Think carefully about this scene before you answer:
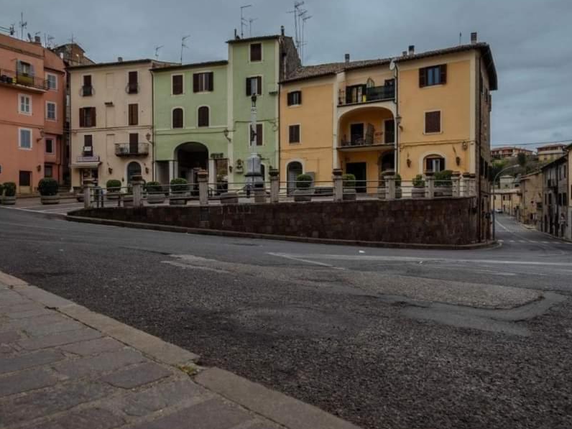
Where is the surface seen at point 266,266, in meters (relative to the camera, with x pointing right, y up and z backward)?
(-0.34, -0.90, -7.82)

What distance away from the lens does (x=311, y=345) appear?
11.0ft

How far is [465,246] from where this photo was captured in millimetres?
22910

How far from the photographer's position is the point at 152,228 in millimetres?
18392

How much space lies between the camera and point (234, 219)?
63.1 ft

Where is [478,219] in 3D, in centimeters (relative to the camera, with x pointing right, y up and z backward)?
(1186, -29, -2850)

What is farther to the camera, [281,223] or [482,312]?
[281,223]

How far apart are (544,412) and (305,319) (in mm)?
2028

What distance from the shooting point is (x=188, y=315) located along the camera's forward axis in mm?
4093

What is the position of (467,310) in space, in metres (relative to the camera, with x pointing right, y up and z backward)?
(1.83, -0.97, -4.69)

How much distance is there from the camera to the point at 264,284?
230 inches

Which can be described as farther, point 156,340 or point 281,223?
point 281,223

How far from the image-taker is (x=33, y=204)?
28299mm

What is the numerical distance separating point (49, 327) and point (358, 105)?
1258 inches

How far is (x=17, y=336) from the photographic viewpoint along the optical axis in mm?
3089

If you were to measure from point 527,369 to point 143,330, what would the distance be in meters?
2.74

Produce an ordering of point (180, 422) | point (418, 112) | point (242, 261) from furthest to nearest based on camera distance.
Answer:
point (418, 112)
point (242, 261)
point (180, 422)

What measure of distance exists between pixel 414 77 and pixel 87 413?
32.9 m

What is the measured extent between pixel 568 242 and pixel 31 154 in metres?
47.0

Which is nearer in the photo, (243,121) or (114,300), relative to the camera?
(114,300)

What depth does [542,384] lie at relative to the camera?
9.10 feet

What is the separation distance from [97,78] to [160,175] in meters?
10.4

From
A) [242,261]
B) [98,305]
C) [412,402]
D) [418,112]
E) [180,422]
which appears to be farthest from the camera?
[418,112]
